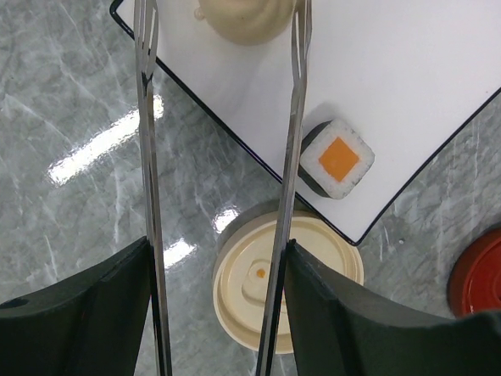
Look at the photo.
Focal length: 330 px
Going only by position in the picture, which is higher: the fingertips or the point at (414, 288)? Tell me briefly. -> In the picture, the fingertips appear higher than the point at (414, 288).
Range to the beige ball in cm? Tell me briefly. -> Looks like 17.4 cm.
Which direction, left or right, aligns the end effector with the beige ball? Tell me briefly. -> Right, judging by the image.
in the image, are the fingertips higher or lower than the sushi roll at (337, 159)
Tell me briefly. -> In the image, the fingertips appear lower than the sushi roll at (337, 159).
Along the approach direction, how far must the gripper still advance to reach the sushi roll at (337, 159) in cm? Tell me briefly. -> Looks like 7.3 cm.
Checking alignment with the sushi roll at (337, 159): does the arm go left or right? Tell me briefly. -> Right, judging by the image.
